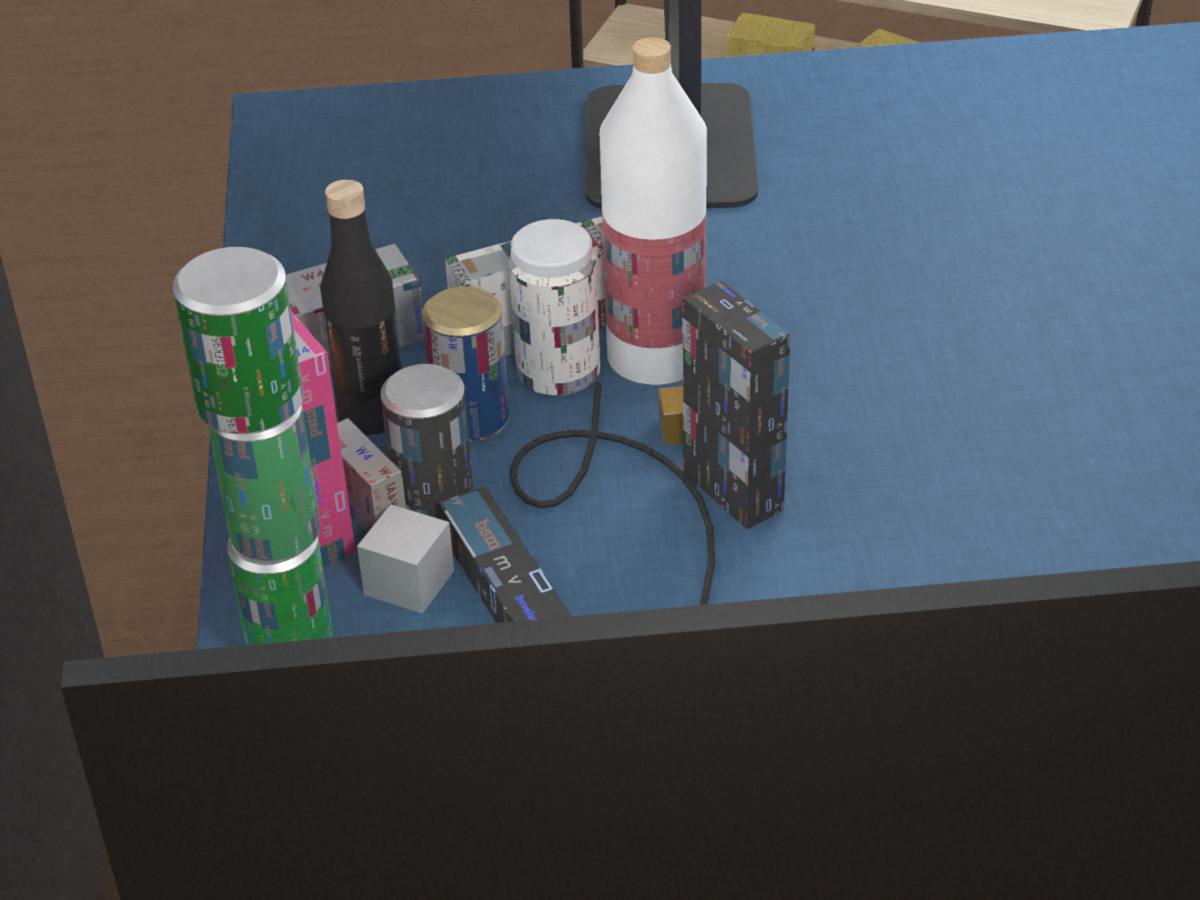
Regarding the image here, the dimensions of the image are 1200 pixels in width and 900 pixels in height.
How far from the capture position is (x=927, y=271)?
1.992 m

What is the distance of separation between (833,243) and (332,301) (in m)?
0.528

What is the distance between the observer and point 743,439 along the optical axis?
1675 mm

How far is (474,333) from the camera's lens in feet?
5.728

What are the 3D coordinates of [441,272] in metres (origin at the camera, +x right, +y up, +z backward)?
(-0.149, 0.167, -2.013)

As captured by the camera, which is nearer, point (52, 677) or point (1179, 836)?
point (1179, 836)

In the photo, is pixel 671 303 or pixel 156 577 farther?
pixel 156 577

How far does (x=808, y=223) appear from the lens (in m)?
2.056

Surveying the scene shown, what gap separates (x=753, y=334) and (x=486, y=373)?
26.0cm

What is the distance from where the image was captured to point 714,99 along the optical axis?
221.3cm

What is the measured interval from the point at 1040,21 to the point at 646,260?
95.5cm

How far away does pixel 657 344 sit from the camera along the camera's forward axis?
1848 millimetres

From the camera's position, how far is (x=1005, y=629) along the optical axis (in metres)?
1.225

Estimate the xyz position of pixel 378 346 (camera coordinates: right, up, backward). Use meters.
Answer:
(-0.184, 0.086, -1.779)

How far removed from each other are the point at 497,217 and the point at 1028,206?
20.25 inches

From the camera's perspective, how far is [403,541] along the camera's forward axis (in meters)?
1.656

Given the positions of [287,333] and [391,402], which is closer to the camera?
[287,333]

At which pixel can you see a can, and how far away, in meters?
[428,435], 1.679 meters
